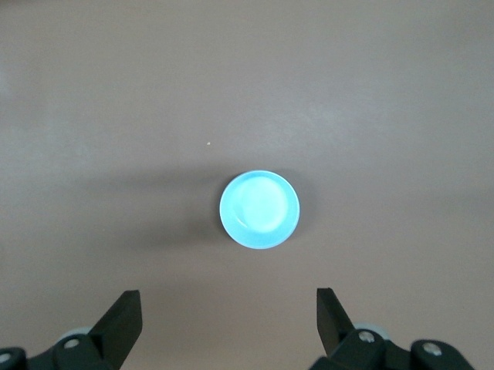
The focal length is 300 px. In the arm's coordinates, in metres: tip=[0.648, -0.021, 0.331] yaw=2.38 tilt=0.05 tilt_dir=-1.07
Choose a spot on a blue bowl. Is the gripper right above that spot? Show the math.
Blue bowl: pixel (259, 206)
Going straight down, the gripper lands at: (249, 202)
Error right in the picture: about 0.017 m
Error up in the picture: about -0.006 m
Picture right, in the arm's axes = (cos(yaw), sin(yaw)) = (cos(2.38), sin(2.38)) = (-0.724, 0.690)
Picture up, in the arm's axes = (-sin(yaw), cos(yaw)) = (-0.690, -0.724)
Move = error right * picture right + error up * picture up = 0.017 * (-0.724, 0.690) + (-0.006) * (-0.690, -0.724) = (-0.008, 0.016) m
Goal = tip + move = (0.648, -0.021) + (-0.008, 0.016) = (0.640, -0.005) m
Distance to move = sqrt((-0.008)^2 + 0.016^2) = 0.018 m
Lined up (within 0.02 m)? 0.018 < 0.02, so yes
